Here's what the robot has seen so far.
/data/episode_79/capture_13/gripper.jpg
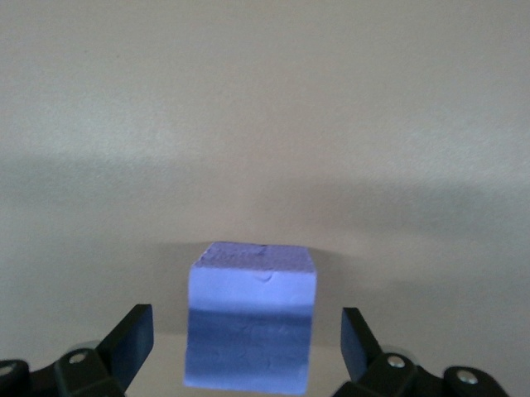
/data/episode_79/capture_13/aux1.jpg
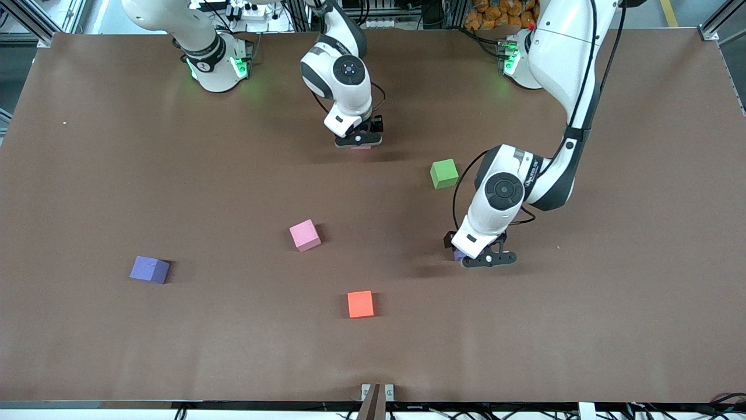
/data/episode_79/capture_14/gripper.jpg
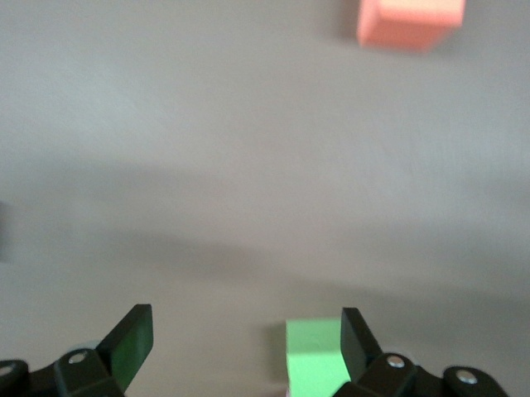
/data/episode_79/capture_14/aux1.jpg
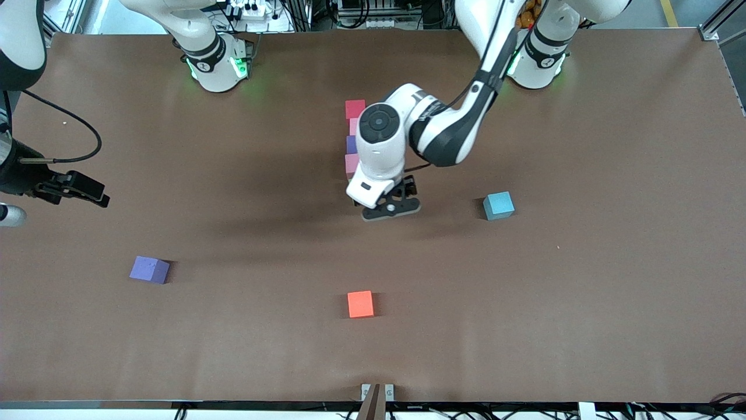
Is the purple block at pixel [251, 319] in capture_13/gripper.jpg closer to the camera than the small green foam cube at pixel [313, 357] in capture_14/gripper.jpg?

Yep

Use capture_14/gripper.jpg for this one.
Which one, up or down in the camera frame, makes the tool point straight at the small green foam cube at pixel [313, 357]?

Down

